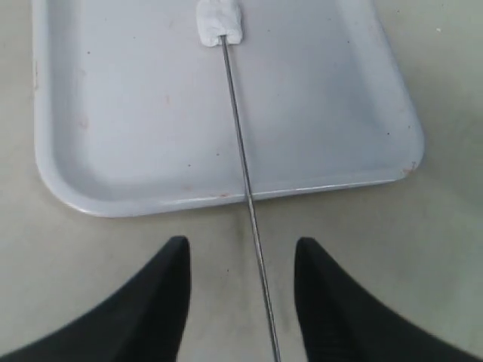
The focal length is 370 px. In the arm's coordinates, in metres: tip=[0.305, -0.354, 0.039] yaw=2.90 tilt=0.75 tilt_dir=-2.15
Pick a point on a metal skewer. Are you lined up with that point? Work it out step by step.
Metal skewer: pixel (275, 348)
Going straight down, the gripper lands at: (211, 271)
Error right in the picture ≈ 0.028 m
Error up in the picture ≈ -0.030 m
Picture right, in the arm's axes = (cos(yaw), sin(yaw)) = (cos(2.90), sin(2.90)) = (-0.971, 0.239)
Picture up, in the arm's axes = (-sin(yaw), cos(yaw)) = (-0.239, -0.971)
Move = error right × picture right + error up × picture up = 0.028 × (-0.971, 0.239) + (-0.030) × (-0.239, -0.971) = (-0.020, 0.036) m
New position = tip + move = (0.305, -0.354) + (-0.020, 0.036) = (0.285, -0.318) m
Distance to move = √((-0.020)² + 0.036²) = 0.041 m
Lined up (within 0.02 m)? 0.041 ≥ 0.02, so no
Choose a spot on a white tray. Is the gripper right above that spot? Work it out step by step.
White tray: pixel (136, 139)
Going straight down, the gripper lands at: (211, 271)
Error right in the picture ≈ -0.037 m
Error up in the picture ≈ 0.059 m
Picture right, in the arm's axes = (cos(yaw), sin(yaw)) = (cos(2.90), sin(2.90)) = (-0.971, 0.239)
Picture up, in the arm's axes = (-sin(yaw), cos(yaw)) = (-0.239, -0.971)
Move = error right × picture right + error up × picture up = -0.037 × (-0.971, 0.239) + 0.059 × (-0.239, -0.971) = (0.022, -0.066) m
New position = tip + move = (0.305, -0.354) + (0.022, -0.066) = (0.327, -0.420) m
Distance to move = √(0.022² + (-0.066)²) = 0.070 m
Lined up (within 0.02 m)? 0.070 ≥ 0.02, so no
